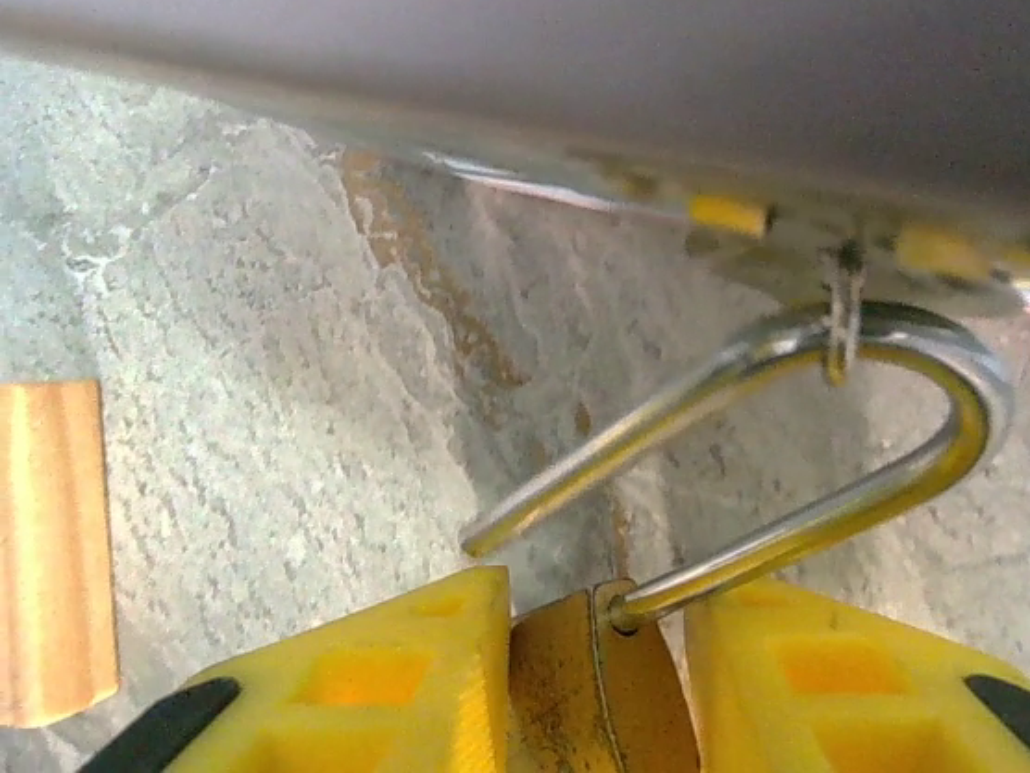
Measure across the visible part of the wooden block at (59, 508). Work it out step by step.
True size: about 5.9 cm
Edges: (59, 382), (59, 718)
Size in the image = 718 - 382 = 336 px
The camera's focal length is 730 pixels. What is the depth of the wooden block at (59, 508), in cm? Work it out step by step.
Distance from the camera = focal length * true size / size in the image = 730 * 5.9 / 336 = 12.8 cm
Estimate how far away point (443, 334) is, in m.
0.110
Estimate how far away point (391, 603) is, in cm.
8.0
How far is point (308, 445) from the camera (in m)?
0.120
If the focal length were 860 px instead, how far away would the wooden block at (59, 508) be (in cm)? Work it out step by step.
Distance from the camera = focal length * true size / size in the image = 860 * 5.9 / 336 = 15.1 cm
